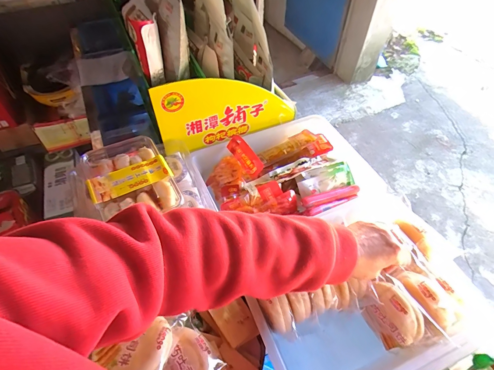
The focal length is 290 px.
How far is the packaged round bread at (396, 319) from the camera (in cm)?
42.8
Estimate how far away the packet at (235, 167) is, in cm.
60.3
